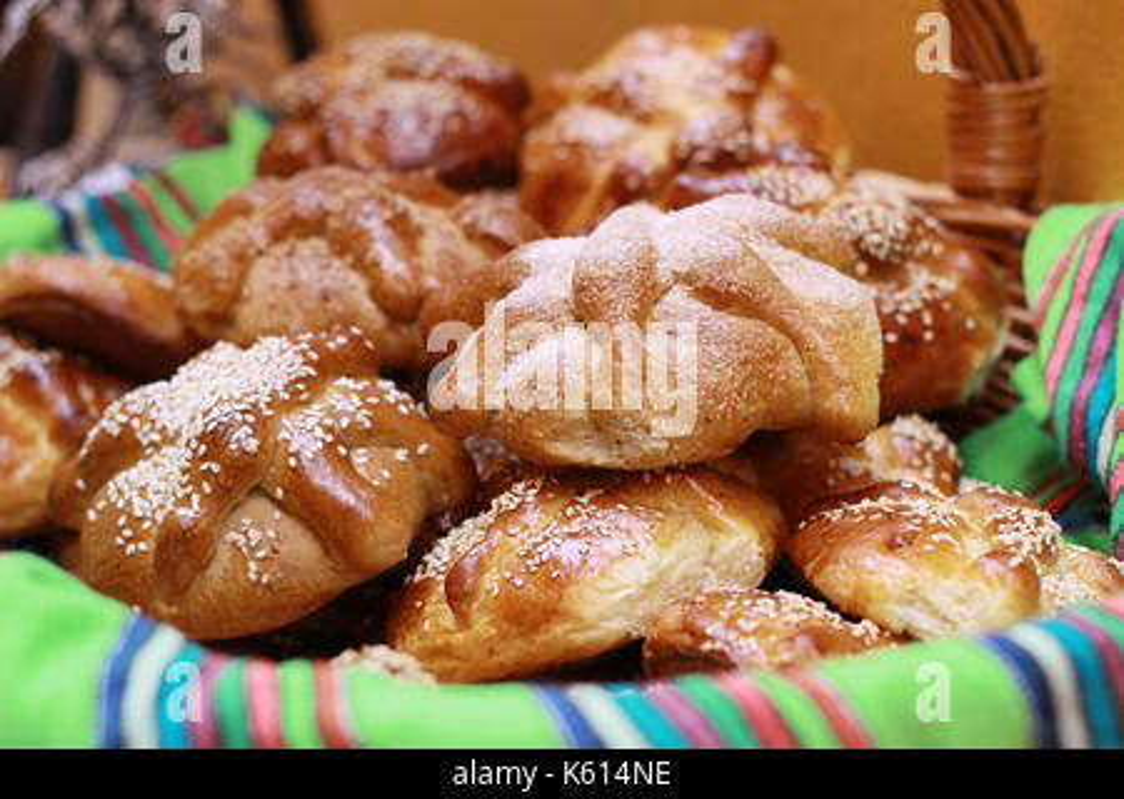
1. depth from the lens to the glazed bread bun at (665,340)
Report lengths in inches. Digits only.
17.2
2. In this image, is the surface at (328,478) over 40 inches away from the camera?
no
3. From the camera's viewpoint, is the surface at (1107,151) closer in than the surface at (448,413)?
no
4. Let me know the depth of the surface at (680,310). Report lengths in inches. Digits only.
17.5
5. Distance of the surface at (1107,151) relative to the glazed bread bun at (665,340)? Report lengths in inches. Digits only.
8.1
